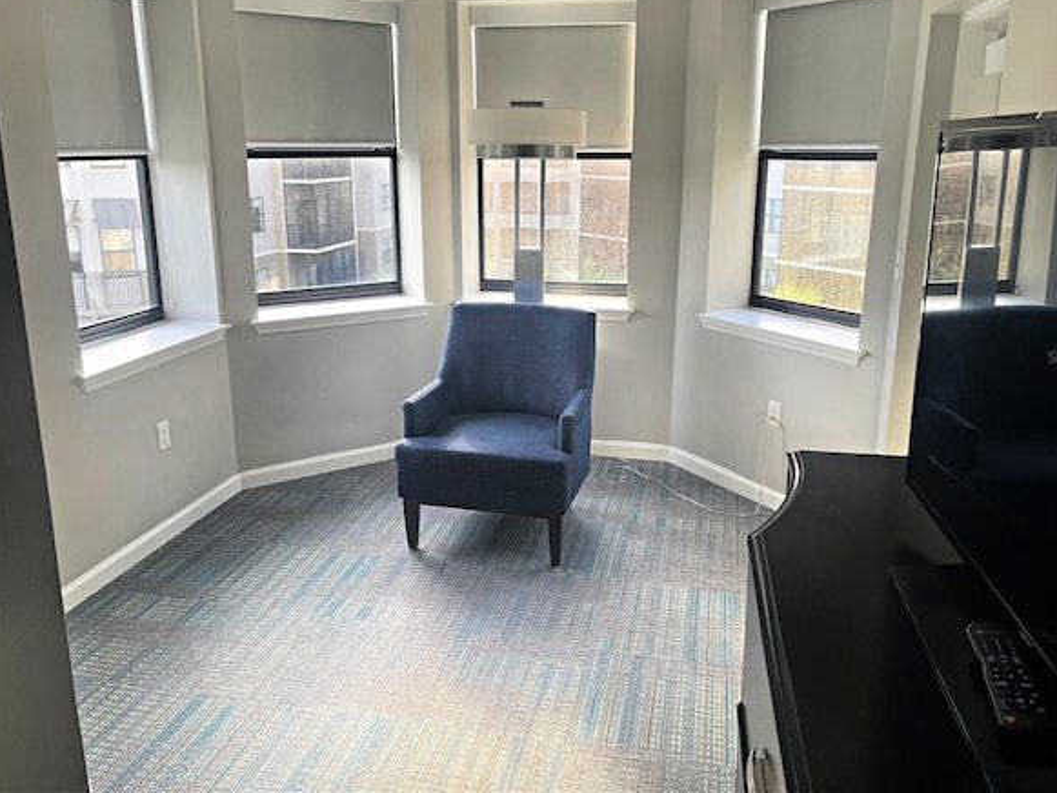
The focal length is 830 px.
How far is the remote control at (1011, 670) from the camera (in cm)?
107.5
